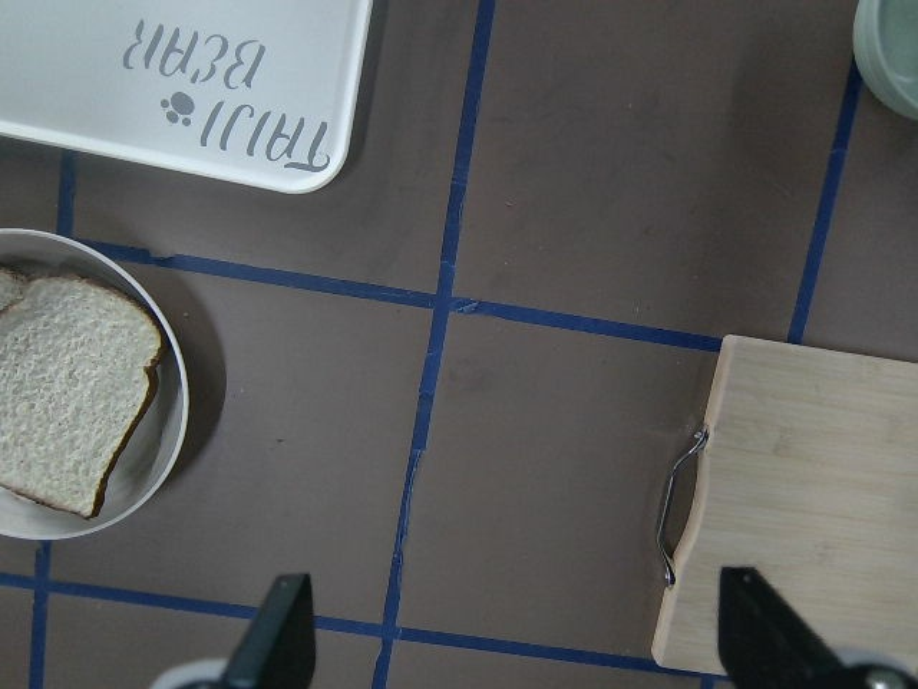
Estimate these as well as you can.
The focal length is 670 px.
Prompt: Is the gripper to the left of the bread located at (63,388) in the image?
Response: no

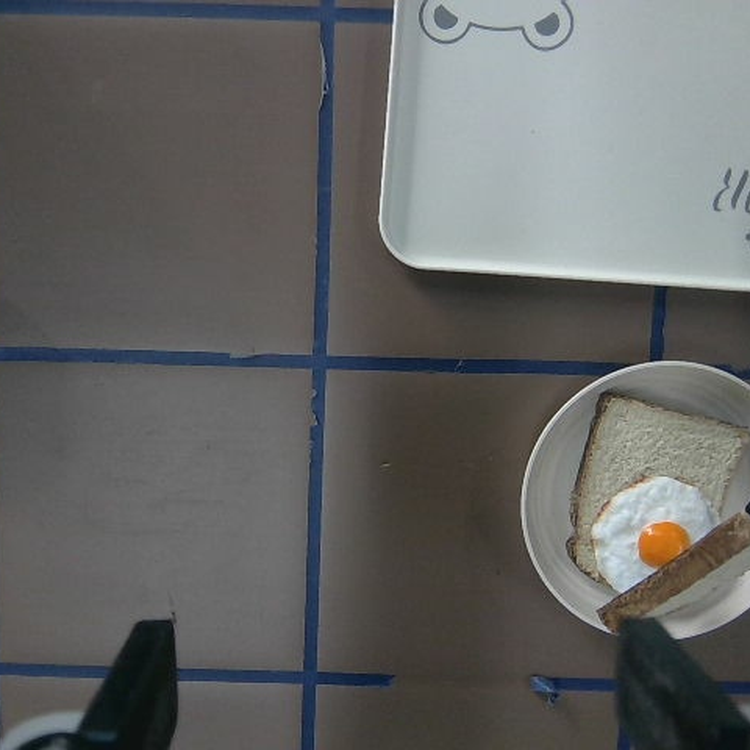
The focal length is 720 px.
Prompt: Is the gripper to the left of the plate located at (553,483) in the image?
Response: yes

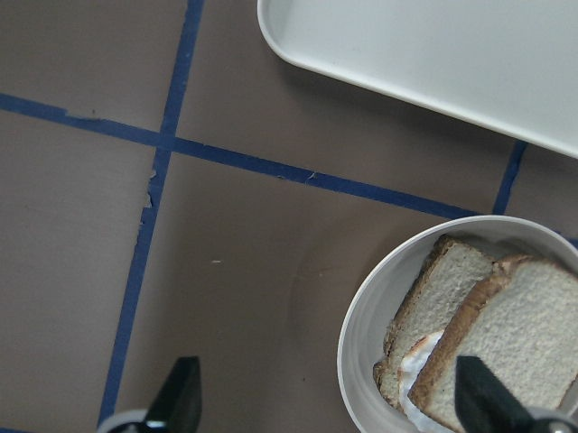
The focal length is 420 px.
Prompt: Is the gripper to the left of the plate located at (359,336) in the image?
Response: yes

